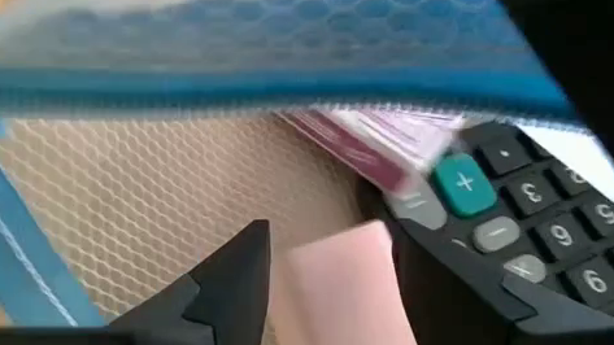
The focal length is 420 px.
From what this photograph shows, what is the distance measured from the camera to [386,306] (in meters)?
0.12

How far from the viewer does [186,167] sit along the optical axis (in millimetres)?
148

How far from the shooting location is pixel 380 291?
12.1 centimetres

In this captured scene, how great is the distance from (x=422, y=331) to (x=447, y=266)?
0.064ft

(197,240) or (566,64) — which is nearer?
(566,64)

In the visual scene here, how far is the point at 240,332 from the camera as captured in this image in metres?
0.07

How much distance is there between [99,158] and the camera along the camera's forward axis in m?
0.14

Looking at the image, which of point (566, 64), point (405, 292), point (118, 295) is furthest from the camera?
point (118, 295)

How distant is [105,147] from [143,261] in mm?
42

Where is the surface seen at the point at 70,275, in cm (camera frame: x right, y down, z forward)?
(-7.2, 3.1, 12.5)

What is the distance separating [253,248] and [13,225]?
0.09m

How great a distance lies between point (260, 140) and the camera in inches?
6.33

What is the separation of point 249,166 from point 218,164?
1.1cm

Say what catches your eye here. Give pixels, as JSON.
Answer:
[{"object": "pale pink block", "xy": [343, 288]}, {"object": "calculator", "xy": [536, 236]}]

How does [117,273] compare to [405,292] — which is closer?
[405,292]

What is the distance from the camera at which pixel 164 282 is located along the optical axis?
0.437ft

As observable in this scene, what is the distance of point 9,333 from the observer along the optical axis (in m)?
0.03

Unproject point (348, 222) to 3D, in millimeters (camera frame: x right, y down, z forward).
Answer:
(15, 19, 159)
